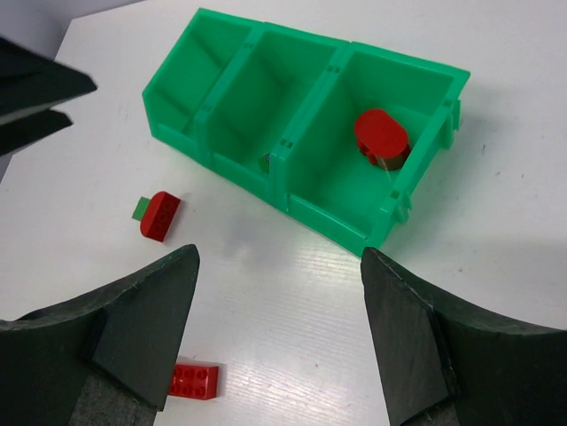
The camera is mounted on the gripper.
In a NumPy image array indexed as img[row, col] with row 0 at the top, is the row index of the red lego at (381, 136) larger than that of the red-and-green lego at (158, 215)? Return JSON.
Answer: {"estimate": "no"}
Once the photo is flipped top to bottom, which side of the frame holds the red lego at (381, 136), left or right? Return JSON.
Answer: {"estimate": "right"}
